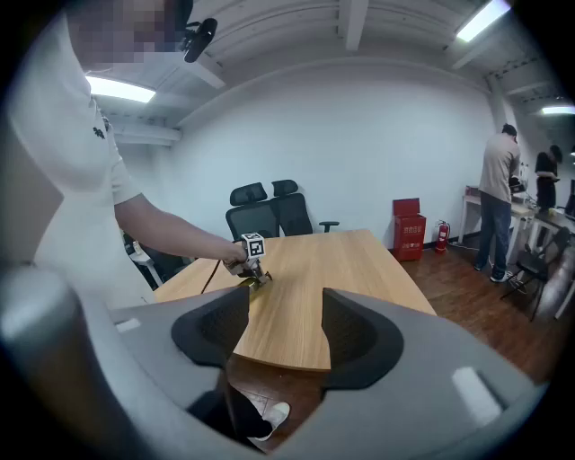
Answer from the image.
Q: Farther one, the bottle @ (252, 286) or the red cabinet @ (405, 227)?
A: The red cabinet is further.
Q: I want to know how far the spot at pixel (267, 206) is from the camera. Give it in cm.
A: Roughly 111.9 cm.
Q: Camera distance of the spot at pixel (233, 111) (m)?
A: Its depth is about 1.224 m.
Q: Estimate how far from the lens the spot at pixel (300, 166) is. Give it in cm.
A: Close to 136.2 cm.
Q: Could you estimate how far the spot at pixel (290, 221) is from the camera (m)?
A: 1.358 m.
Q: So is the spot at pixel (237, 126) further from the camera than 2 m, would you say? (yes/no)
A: no
